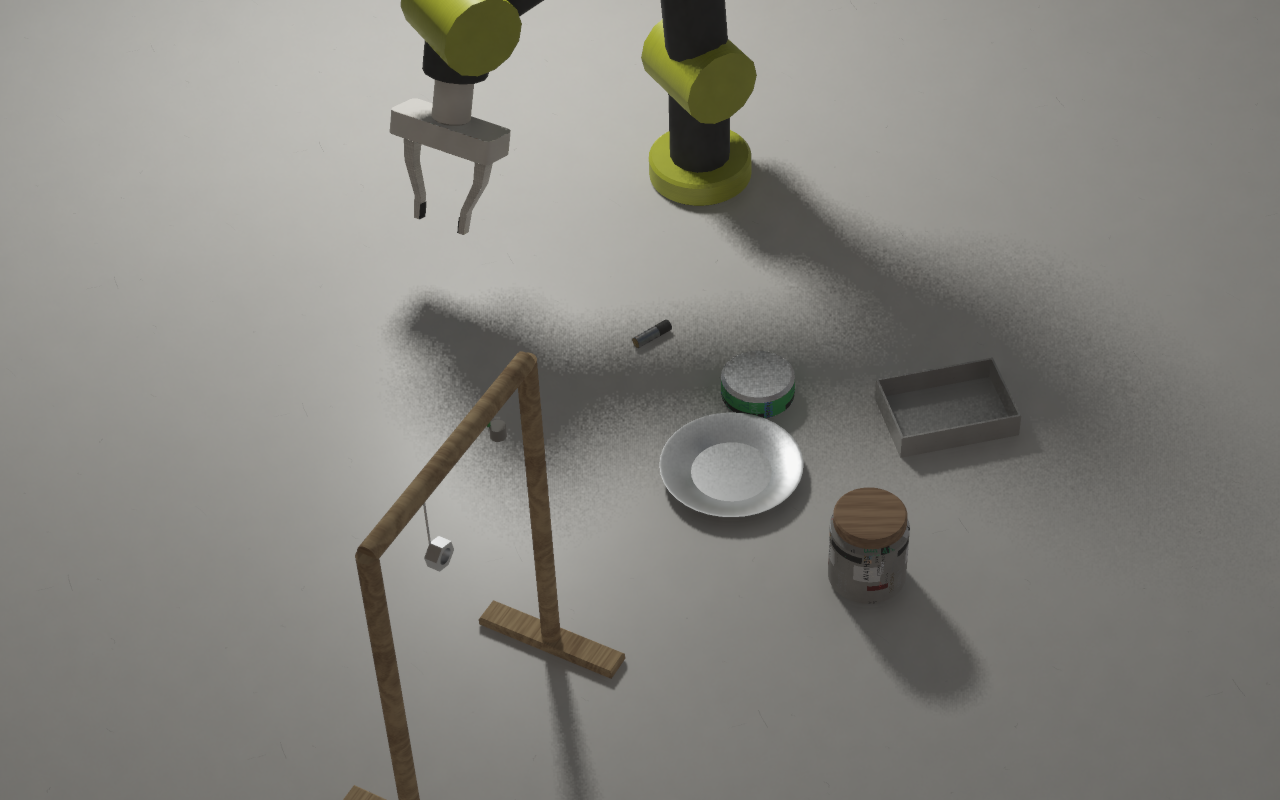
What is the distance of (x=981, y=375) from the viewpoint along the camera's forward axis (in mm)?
2671

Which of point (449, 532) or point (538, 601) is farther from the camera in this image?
point (449, 532)

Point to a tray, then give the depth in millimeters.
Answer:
[947, 407], 2643 millimeters

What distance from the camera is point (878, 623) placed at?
2425 millimetres

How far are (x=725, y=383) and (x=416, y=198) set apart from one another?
0.45 m

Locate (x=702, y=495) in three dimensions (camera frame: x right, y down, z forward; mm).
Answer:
(69, 106, 2553)

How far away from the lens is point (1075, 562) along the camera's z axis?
8.124 feet

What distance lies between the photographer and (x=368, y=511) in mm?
2560

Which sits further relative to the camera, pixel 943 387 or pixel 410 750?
pixel 943 387

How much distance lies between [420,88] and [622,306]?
52.0 centimetres

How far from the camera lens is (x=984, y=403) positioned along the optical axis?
2.65 meters

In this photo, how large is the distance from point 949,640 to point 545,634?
0.42 meters

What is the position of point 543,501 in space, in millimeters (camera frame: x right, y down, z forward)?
(-94, 99, 2253)

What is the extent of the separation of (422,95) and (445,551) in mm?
1150

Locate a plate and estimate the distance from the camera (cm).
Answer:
[731, 464], 258.8 cm

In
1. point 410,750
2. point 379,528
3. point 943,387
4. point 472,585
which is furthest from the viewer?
point 943,387

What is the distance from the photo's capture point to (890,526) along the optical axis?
2.38 metres

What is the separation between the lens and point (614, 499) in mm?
2562

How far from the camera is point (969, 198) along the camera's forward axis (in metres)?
2.91
